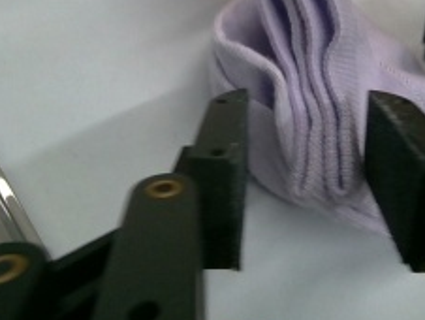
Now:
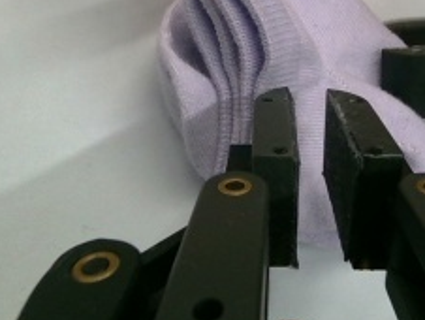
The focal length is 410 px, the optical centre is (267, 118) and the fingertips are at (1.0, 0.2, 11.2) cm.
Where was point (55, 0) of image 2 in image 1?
out of view
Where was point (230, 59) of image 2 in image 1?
[299, 38]
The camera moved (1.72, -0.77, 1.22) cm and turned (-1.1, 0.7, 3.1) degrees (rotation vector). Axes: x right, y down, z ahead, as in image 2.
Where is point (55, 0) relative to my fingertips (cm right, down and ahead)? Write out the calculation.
In image 1: out of view, so can't triangulate
Depth by eye ≈ 12.2 cm
Right of the camera = (x - centre x) · depth / focal length = (55 - 267) · 12.2 / 410 = -6.3 cm
Down from the camera = (y - centre y) · depth / focal length = (0 - 118) · 12.2 / 410 = -3.5 cm
Offset = (right, down, depth) - fingertips = (-6.3, -3.5, 12.2) - (1.0, 0.2, 11.2) = (-7.3, -3.7, 1.0) cm
If I closed now, would that point be between the fingertips? no
